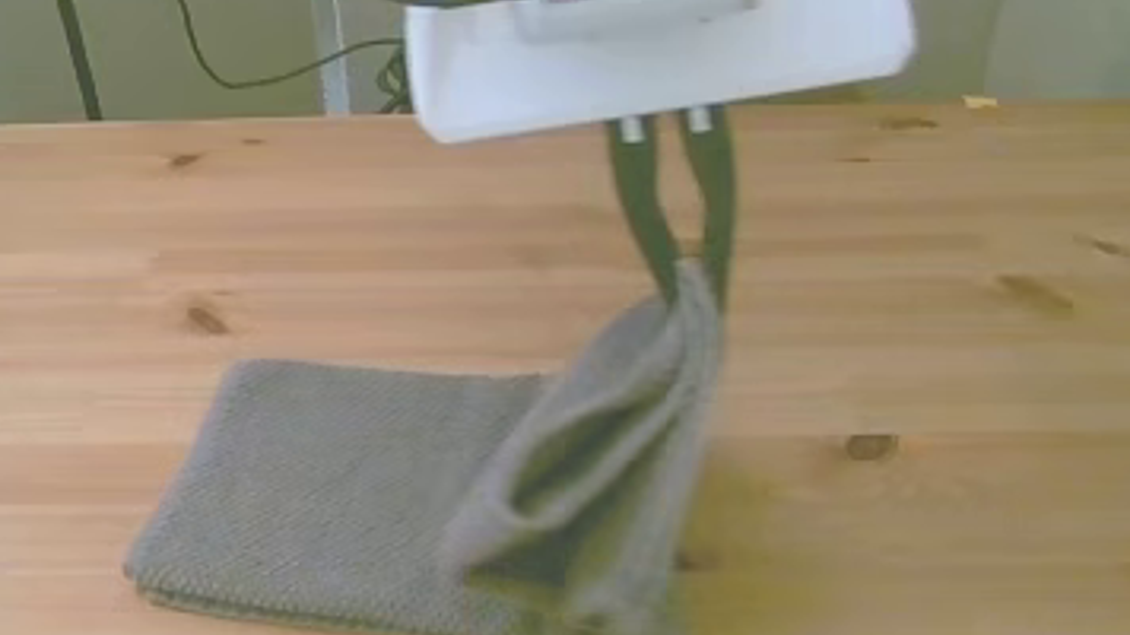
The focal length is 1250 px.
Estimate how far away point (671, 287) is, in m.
0.534
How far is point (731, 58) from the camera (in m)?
0.496
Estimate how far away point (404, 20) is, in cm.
51.0
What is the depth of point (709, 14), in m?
0.493
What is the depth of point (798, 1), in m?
0.486
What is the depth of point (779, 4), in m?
0.487
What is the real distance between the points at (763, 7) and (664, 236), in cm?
10.4
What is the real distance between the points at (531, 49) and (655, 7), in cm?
5.2
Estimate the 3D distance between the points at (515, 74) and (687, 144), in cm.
7.6
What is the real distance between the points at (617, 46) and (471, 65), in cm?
6.0
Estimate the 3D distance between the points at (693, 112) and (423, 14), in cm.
11.7
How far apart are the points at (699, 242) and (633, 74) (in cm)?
7.8
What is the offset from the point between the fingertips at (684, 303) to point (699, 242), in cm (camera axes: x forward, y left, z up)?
-2.0, -0.3, 2.7
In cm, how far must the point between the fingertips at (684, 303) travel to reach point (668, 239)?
3.5
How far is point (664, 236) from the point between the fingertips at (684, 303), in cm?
3.7
